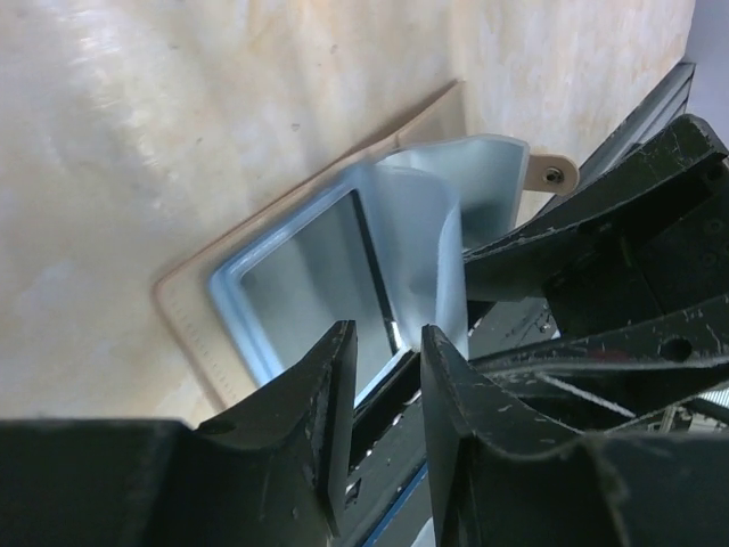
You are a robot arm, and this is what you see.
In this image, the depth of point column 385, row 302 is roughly 216mm.
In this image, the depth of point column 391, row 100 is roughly 186mm.
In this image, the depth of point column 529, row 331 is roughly 379mm.
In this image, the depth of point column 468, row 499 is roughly 63mm.
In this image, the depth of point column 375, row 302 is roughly 209mm.
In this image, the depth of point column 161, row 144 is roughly 125mm.
